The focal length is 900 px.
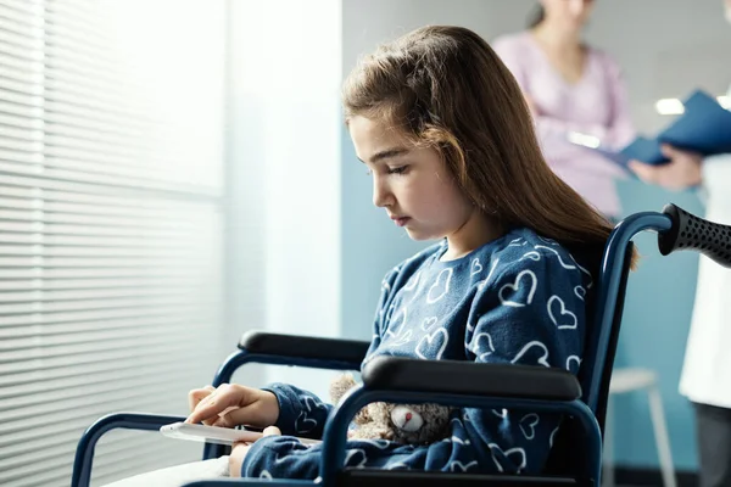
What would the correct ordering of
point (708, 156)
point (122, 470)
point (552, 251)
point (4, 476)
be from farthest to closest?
point (708, 156) > point (122, 470) > point (4, 476) > point (552, 251)

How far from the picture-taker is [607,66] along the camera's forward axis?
298cm

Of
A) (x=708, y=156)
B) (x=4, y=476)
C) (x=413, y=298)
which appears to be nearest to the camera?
(x=413, y=298)

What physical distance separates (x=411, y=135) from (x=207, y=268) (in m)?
1.50

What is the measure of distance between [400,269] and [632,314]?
5.75 feet

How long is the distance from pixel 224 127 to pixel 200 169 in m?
0.20

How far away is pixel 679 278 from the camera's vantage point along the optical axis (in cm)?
291

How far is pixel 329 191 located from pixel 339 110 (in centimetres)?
27

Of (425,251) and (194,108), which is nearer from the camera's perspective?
(425,251)

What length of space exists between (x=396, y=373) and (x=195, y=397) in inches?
17.7

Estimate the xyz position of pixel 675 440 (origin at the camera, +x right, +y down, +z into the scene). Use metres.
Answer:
(1.00, 0.64, 2.90)

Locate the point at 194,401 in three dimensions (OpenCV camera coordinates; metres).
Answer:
(-0.23, 0.22, 1.22)

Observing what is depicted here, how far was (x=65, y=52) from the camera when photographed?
1963 mm

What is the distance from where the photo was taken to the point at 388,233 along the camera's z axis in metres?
3.07

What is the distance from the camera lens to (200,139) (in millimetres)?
2545

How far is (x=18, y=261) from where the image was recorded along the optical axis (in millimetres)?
1771

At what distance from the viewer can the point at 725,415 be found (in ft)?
7.52

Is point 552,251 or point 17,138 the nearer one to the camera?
point 552,251

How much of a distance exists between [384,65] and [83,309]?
105 centimetres

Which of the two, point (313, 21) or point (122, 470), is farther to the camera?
point (313, 21)

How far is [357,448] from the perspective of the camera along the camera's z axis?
1010 millimetres

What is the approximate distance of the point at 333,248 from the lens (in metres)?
2.92

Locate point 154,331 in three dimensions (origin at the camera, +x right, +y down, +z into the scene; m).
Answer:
(-0.53, 0.22, 2.26)
